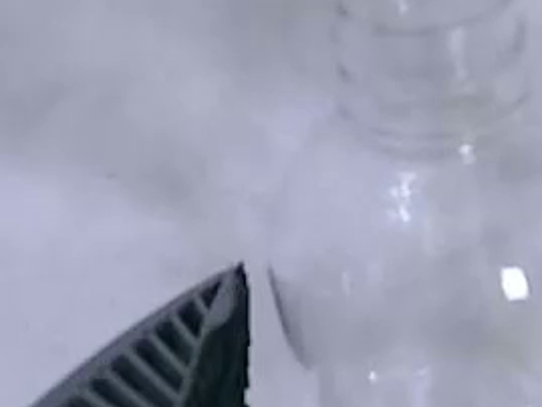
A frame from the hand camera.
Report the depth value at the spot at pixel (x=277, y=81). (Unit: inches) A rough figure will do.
5 inches
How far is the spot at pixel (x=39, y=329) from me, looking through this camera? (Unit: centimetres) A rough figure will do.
16 centimetres
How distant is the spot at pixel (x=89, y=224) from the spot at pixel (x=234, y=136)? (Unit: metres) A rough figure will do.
0.03 metres
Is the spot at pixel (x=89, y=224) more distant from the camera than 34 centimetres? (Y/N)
N
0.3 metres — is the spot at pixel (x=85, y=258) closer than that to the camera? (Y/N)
Y
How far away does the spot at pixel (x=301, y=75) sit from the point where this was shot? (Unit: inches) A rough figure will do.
5 inches
